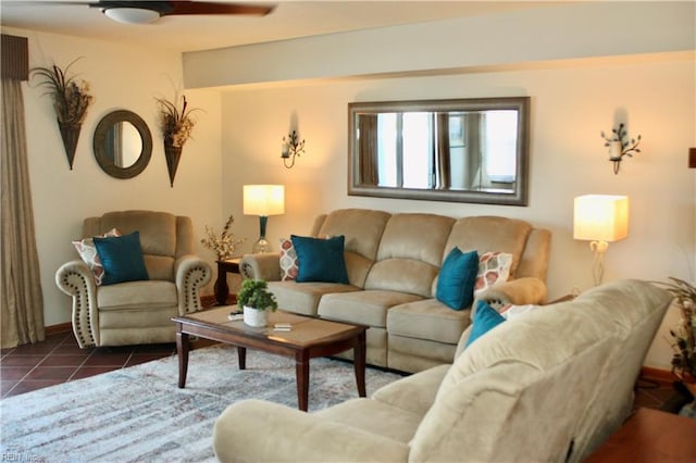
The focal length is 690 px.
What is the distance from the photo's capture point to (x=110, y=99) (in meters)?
6.09

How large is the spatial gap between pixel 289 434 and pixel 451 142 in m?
3.76

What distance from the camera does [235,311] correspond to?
173 inches

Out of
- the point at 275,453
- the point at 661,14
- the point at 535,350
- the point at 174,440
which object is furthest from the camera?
the point at 661,14

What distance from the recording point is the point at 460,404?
1.72m

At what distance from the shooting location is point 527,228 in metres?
4.94

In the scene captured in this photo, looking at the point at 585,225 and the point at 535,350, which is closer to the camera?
the point at 535,350

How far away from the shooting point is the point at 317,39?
5730 millimetres

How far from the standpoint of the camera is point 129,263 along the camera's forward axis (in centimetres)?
539

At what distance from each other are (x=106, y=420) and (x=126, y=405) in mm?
234

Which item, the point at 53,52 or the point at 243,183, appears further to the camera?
the point at 243,183

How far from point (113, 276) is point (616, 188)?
3.72 m

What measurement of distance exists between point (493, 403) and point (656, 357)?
11.4 ft

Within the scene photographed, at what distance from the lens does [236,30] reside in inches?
215

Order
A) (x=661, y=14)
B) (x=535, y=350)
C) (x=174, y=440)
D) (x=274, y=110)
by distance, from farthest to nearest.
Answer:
(x=274, y=110)
(x=661, y=14)
(x=174, y=440)
(x=535, y=350)

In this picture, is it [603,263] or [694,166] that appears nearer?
[694,166]

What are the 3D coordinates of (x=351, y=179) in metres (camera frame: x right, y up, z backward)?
(0.03, 0.45, -6.09)

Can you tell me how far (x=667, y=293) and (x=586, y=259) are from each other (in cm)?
248

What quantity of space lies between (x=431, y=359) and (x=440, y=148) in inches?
71.8

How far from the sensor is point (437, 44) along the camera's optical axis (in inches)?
200

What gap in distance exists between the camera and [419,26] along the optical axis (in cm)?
514

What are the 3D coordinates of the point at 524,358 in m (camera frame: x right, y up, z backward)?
(0.43, -0.31, -1.69)

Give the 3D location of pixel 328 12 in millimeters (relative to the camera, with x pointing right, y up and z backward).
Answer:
(-129, 1490, -4727)
